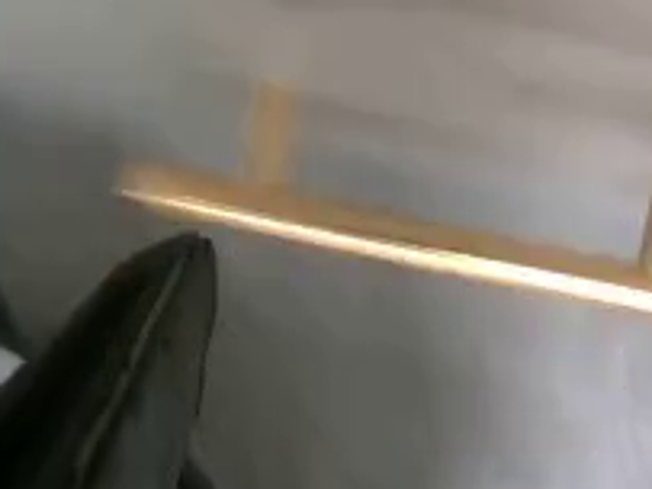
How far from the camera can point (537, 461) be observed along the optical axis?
0.647 m

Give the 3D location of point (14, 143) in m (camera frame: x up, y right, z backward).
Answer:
(0.059, -0.181, -0.685)

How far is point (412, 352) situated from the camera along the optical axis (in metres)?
0.660

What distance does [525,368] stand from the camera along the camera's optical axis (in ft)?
2.133

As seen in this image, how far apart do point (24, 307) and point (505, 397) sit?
298 millimetres

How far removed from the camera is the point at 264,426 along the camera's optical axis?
2.216ft

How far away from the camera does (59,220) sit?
2.236 feet

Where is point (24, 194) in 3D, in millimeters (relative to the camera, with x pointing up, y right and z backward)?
(29, -176, -684)

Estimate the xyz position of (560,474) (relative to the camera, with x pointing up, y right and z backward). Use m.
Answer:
(-0.146, 0.148, -0.645)

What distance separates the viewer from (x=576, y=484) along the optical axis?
64.5 centimetres

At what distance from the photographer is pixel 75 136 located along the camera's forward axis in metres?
0.683

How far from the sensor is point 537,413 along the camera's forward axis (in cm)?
64.8

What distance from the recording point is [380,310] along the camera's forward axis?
662 mm
